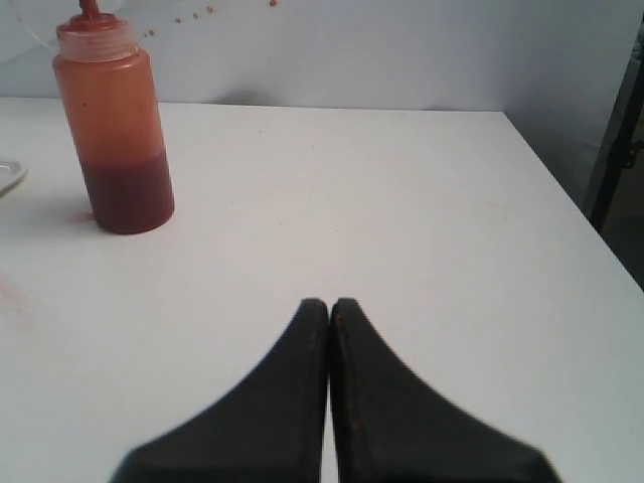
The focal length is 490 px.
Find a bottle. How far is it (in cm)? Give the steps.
Pixel: (114, 132)
Edge pixels: (70, 127), (157, 104)
Size in the image = sqrt((157 - 70)^2 + (127 - 104)^2) = 90 px
Actual size: about 6.8 cm
Distance from the camera = focal length * actual size / size in the image = 490 * 6.8 / 90 = 37.0 cm
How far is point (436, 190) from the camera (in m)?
0.52
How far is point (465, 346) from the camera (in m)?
0.35
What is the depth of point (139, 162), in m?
0.41
